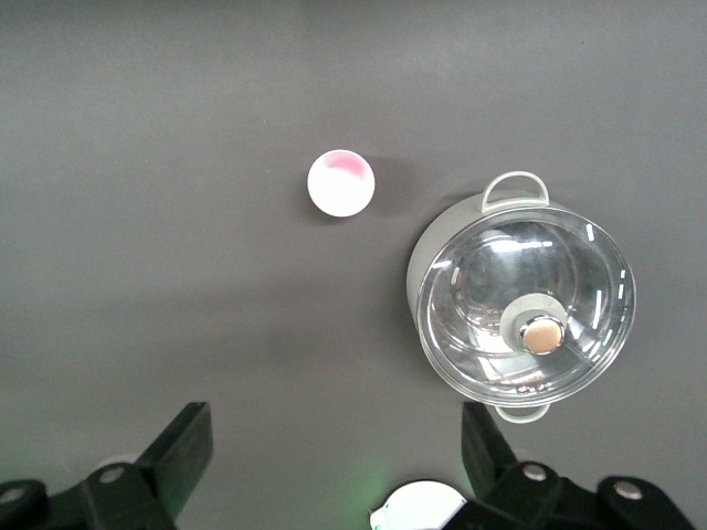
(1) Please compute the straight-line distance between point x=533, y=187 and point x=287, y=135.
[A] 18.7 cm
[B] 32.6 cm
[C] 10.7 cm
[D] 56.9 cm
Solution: [B] 32.6 cm
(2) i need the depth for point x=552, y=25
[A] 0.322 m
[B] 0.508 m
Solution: [B] 0.508 m
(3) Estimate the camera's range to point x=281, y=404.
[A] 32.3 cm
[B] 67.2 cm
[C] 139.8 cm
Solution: [B] 67.2 cm
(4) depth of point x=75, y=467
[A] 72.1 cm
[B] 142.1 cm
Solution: [A] 72.1 cm
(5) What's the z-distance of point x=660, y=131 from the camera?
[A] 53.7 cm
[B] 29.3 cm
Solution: [A] 53.7 cm
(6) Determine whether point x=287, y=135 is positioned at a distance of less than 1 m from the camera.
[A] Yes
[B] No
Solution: [A] Yes
